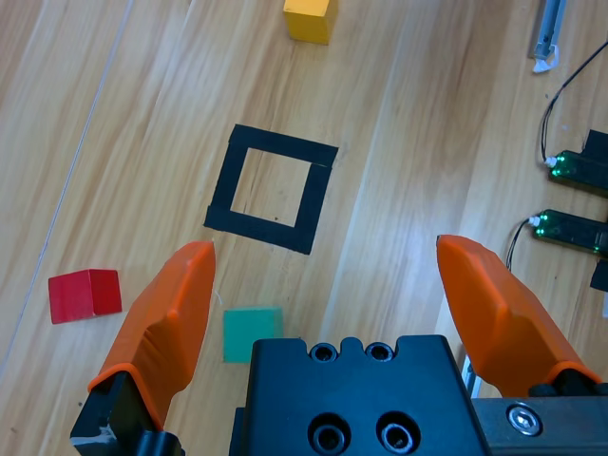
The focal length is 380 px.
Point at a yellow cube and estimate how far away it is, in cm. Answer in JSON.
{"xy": [311, 18], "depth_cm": 32.6}
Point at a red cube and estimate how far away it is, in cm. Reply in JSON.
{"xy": [87, 294], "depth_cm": 31.3}
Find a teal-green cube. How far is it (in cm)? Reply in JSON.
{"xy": [248, 325], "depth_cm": 28.9}
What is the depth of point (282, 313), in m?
0.33
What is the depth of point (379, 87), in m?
0.34
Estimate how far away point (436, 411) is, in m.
0.07
